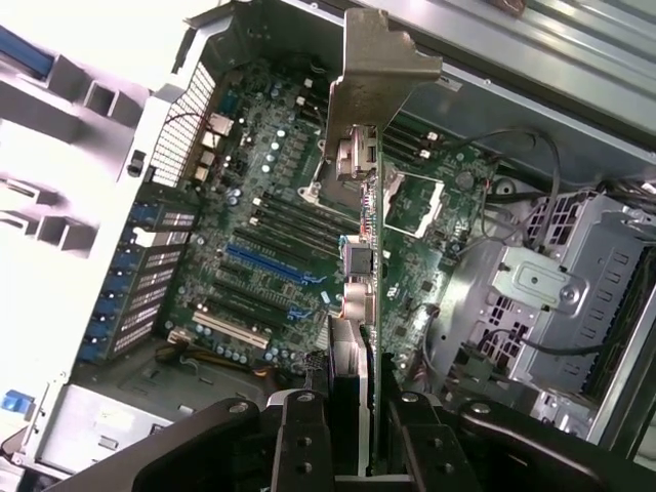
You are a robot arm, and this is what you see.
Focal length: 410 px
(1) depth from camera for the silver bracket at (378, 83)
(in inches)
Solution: Estimated at 4.1 in.
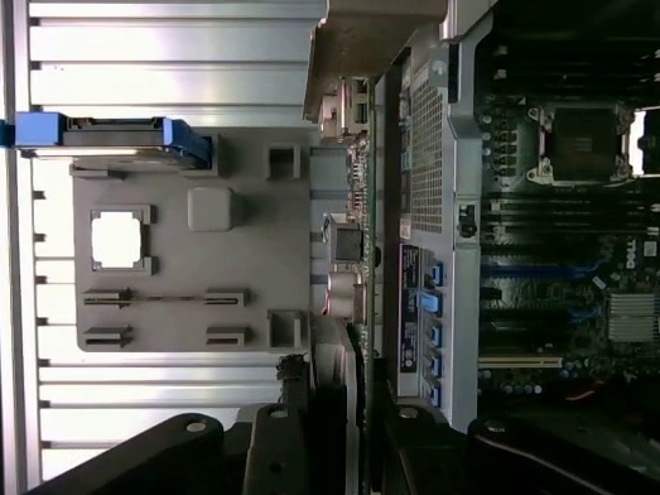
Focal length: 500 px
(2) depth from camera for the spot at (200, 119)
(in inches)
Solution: Estimated at 18.0 in.
